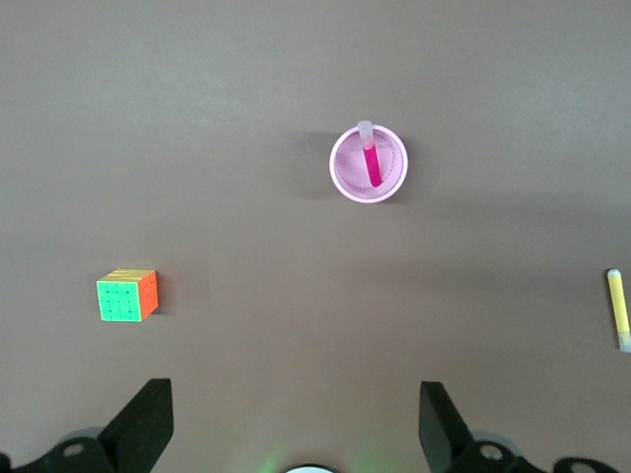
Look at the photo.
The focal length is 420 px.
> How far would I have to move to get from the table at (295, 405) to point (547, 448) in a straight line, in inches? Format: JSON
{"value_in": 16.2}
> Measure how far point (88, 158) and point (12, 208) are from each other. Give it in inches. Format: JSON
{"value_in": 5.8}
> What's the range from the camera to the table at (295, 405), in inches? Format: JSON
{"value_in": 26.4}
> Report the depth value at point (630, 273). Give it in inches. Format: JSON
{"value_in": 23.1}
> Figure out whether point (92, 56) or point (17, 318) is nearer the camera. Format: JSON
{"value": "point (92, 56)"}
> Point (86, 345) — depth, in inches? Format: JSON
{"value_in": 26.4}
